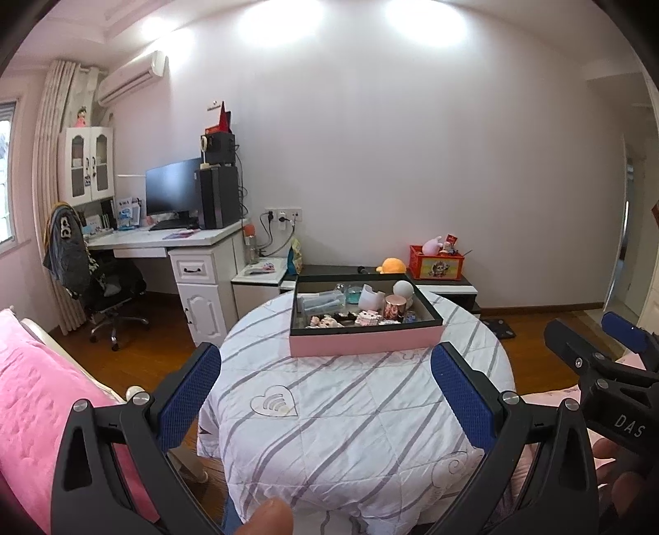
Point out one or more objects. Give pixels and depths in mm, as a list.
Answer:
- cup (394,308): 498 mm
- box (321,303): 509 mm
- tray (365,344): 428 mm
- counter (354,416): 303 mm

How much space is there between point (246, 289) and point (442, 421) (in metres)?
1.32

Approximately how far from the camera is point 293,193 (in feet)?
5.25

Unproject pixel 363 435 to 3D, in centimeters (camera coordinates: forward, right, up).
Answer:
(27.2, 5.0, -20.9)

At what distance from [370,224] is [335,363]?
1.33 m

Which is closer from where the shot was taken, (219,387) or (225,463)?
(225,463)

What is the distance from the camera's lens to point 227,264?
4.619 ft

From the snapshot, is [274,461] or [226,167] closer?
[274,461]

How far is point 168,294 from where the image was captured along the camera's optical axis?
1.99 m

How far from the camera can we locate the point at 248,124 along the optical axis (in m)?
1.45

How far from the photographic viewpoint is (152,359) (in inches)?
51.31

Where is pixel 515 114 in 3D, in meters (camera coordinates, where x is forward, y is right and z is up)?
(1.204, 1.424, 1.166)

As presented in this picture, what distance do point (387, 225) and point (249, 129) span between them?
1.14 metres

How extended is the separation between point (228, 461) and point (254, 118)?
177.6 centimetres

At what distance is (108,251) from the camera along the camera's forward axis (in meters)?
1.34

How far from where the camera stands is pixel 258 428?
0.923 feet

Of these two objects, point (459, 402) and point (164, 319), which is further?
point (164, 319)

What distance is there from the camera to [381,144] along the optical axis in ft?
4.72
